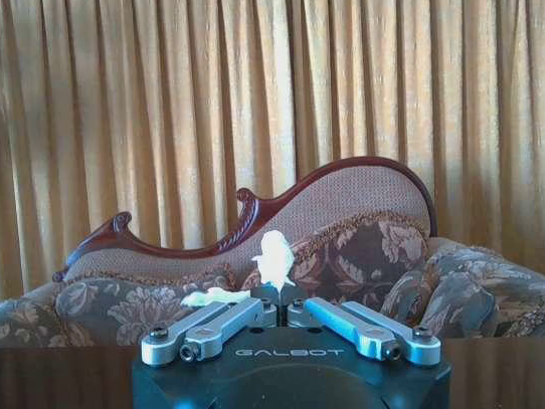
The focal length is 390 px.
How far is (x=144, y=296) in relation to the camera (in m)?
1.494

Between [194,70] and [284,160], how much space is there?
0.719 metres

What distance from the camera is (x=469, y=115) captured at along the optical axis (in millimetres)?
2228

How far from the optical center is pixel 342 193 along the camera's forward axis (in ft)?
5.435

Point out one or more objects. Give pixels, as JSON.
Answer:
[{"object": "paper scrap", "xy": [274, 255]}]

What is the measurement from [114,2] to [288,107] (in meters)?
1.159

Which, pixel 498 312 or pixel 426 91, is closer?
pixel 498 312

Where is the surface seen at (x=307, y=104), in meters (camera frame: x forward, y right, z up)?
(2.229, 0.195, 0.569)

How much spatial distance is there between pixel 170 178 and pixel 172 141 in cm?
21.6

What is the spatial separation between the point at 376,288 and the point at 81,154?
1826 mm

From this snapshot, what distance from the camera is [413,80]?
7.238 ft

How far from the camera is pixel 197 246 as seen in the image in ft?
7.427

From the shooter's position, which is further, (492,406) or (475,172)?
(475,172)

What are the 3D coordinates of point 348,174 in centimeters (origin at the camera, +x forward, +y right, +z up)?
(168.7, 32.2, 12.9)

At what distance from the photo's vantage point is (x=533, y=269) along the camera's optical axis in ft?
7.330

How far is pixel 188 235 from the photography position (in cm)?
228.6

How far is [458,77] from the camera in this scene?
2196 mm

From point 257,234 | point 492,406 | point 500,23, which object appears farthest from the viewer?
point 500,23
